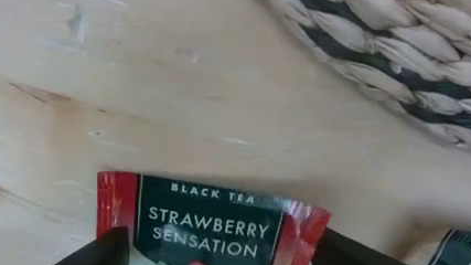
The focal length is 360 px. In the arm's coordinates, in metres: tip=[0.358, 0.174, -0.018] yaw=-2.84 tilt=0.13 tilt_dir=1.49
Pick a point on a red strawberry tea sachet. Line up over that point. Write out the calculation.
Red strawberry tea sachet: pixel (223, 241)
Going straight down, the gripper lands at: (221, 239)
Gap right in the image: about 0.000 m
Gap up in the image: about 0.010 m
Image right, in the arm's axes = (cos(yaw), sin(yaw)) = (cos(-2.84), sin(-2.84)) = (-0.955, -0.297)
Image up, in the arm's axes = (-sin(yaw), cos(yaw)) = (0.297, -0.955)
Move = gap right * image right + gap up * image up = 0.000 * (-0.955, -0.297) + 0.010 * (0.297, -0.955) = (0.003, -0.010) m
Goal = tip + move = (0.358, 0.174) + (0.003, -0.010) = (0.361, 0.164) m
Distance to move = sqrt(0.003^2 + (-0.010)^2) = 0.010 m
Lined up before the move (within 0.02 m)? 0.010 < 0.02, so yes
